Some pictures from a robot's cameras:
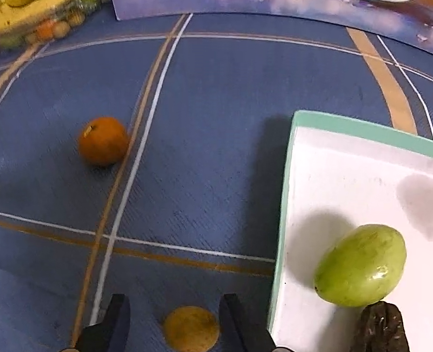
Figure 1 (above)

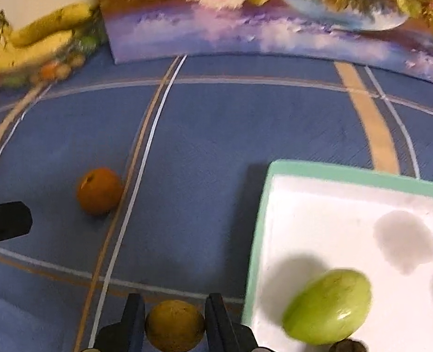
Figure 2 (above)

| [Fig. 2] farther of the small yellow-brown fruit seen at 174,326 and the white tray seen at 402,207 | white tray |
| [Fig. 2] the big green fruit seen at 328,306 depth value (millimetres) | 122 |
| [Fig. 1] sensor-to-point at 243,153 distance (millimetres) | 190 |
